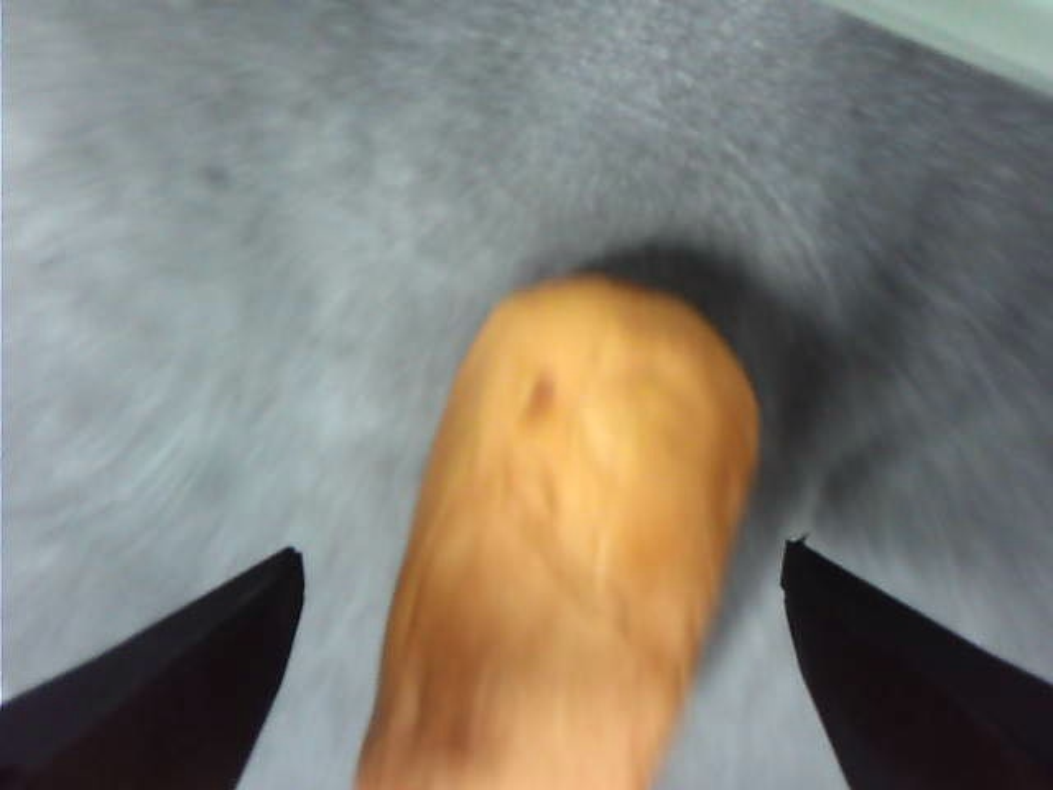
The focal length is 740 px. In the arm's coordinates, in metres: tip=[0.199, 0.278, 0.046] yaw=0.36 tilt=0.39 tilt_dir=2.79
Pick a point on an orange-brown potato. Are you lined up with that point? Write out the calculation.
Orange-brown potato: at (589, 473)
Where the gripper would land: (545, 570)
Gap right in the picture: about 0.013 m
Gap up in the picture: about 0.023 m
Picture right, in the arm's axes = (cos(yaw), sin(yaw)) = (cos(0.36), sin(0.36)) = (0.936, 0.352)
Picture up, in the arm's axes = (-sin(yaw), cos(yaw)) = (-0.352, 0.936)
Move = gap right * picture right + gap up * picture up = 0.013 * (0.936, 0.352) + 0.023 * (-0.352, 0.936) = (0.004, 0.026) m
New position = tip + move = (0.199, 0.278) + (0.004, 0.026) = (0.203, 0.304) m
Distance to move = sqrt(0.004^2 + 0.026^2) = 0.026 m
Lined up (within 0.02 m)? 0.026 >= 0.02, so no
